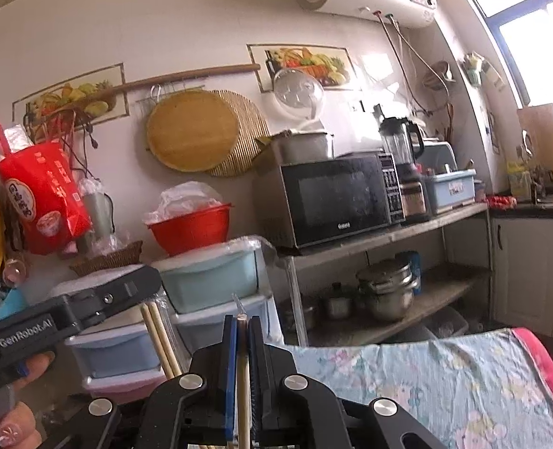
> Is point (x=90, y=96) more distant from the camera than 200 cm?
no
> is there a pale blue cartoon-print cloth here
yes
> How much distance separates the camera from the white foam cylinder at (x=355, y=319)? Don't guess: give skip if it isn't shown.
skip
